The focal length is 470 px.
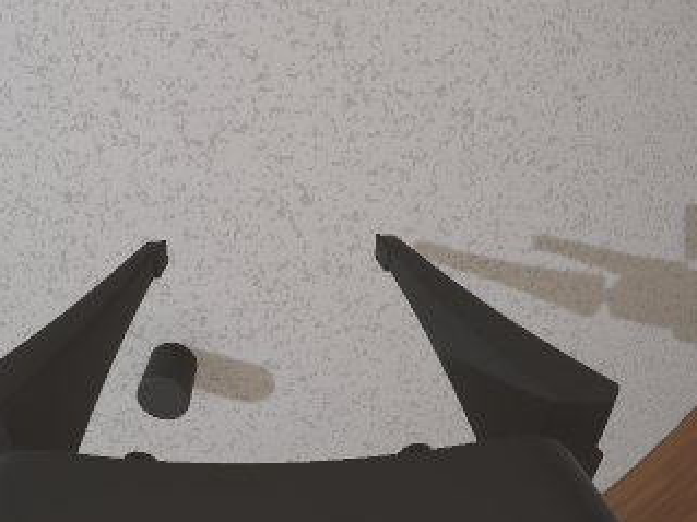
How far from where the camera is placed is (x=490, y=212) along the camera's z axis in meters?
0.297

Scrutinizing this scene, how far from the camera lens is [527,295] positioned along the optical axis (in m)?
0.326

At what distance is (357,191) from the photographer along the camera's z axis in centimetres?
27.5

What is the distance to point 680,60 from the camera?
0.951ft

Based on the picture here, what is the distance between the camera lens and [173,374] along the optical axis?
25.6cm

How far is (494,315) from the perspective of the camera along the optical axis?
0.102 meters

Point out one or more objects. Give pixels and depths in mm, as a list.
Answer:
- cylinder (167, 381): 249 mm

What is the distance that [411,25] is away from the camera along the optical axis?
0.810 ft

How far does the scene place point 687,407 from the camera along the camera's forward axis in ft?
1.439
